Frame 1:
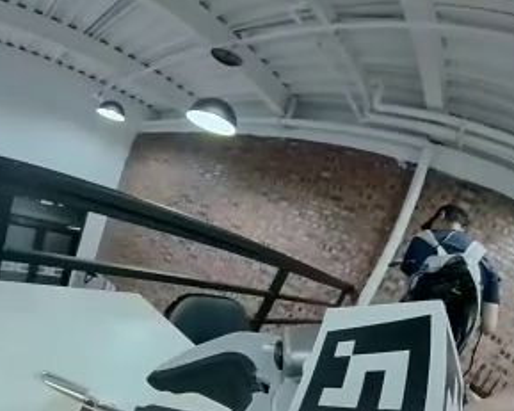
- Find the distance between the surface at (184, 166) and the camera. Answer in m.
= 4.84
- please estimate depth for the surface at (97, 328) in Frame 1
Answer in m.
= 0.36
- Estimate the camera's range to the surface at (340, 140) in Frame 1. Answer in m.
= 3.42
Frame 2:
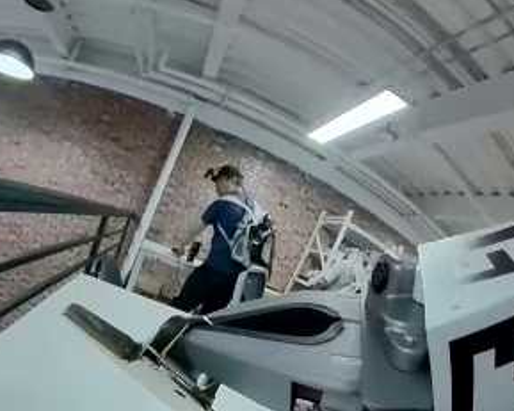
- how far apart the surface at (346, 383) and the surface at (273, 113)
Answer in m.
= 3.32
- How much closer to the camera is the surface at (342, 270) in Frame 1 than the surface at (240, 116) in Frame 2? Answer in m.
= 0.65
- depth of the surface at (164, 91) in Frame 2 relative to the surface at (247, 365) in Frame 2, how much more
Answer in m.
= 3.18
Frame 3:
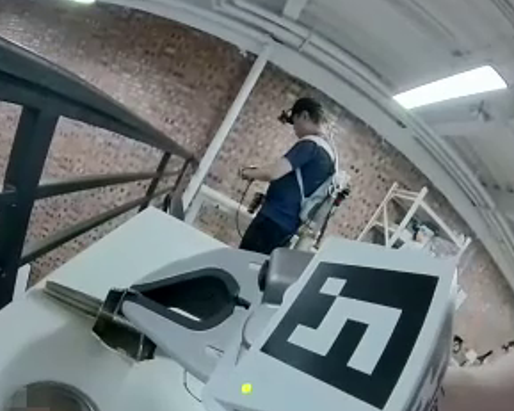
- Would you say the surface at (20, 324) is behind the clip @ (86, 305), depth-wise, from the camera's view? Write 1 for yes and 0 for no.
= 0
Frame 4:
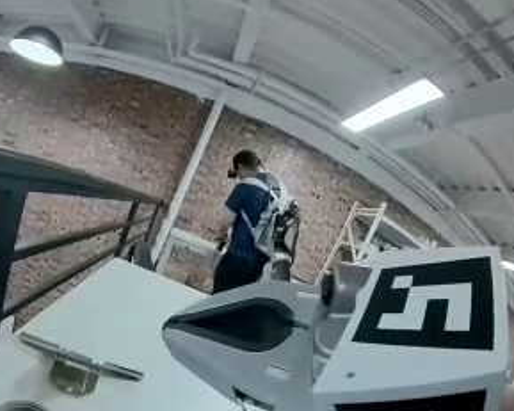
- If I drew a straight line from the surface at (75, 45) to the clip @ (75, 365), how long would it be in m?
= 4.15
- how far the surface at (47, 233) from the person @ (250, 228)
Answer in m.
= 2.87
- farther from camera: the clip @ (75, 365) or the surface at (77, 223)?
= surface at (77, 223)
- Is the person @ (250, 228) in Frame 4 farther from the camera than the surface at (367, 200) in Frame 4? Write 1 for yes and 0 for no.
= 0
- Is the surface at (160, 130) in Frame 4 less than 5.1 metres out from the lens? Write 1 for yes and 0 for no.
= 1
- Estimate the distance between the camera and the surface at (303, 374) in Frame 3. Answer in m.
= 0.09
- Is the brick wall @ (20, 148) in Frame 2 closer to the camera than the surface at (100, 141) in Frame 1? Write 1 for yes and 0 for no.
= 1
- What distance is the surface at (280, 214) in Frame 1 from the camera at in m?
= 3.59
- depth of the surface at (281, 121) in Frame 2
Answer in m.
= 3.32
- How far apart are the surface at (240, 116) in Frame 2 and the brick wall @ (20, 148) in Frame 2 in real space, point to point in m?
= 2.92
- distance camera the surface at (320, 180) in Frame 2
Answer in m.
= 3.99
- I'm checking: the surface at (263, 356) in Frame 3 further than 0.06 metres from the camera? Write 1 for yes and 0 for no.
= 1
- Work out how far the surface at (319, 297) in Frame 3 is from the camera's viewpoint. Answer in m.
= 0.12
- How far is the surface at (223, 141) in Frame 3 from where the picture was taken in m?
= 3.26
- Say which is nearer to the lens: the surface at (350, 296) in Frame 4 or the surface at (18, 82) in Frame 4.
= surface at (350, 296) in Frame 4
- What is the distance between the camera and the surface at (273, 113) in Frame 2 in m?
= 3.24
